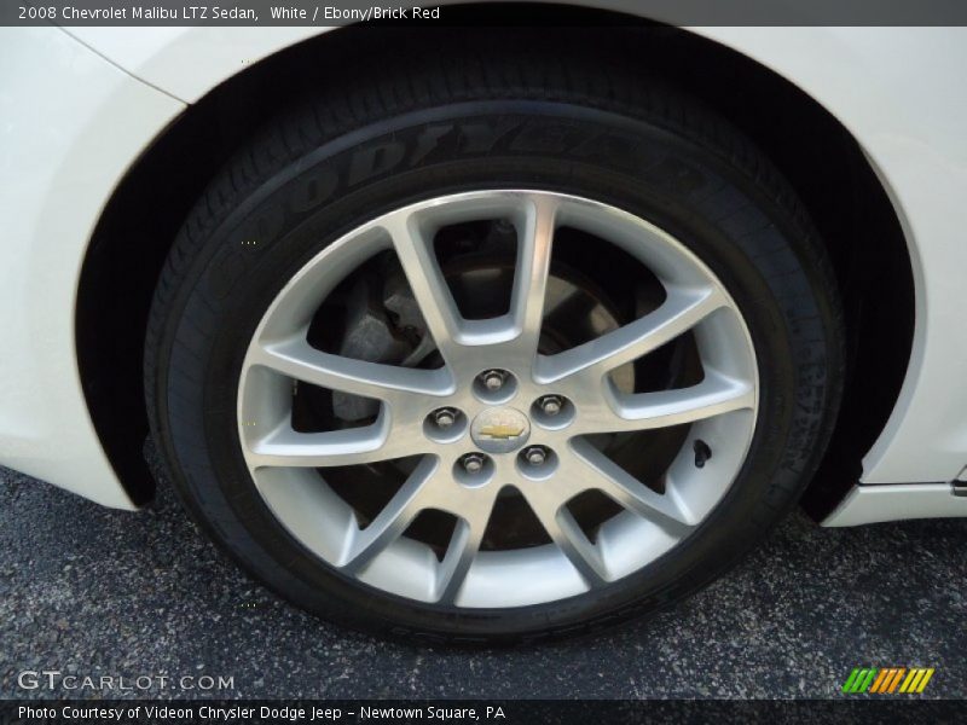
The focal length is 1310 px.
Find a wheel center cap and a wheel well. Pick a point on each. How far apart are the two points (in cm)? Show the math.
Wheel center cap: at (501, 430), depth ≈ 125.1 cm
Wheel well: at (608, 35), depth ≈ 115.1 cm
Difference in the image plane ≈ 36.4 cm
Depth difference = 125.1 - 115.1 = 10.0 cm
Total distance = √(difference in the image plane² + depth difference²) = √(36.4² + 10.0²) = 37.7 cm
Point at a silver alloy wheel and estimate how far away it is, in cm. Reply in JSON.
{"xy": [499, 411], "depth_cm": 123.8}
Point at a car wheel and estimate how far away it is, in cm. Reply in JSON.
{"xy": [494, 349], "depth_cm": 119.8}
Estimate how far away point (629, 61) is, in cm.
115.9
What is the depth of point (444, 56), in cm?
112.8
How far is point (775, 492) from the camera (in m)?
1.30
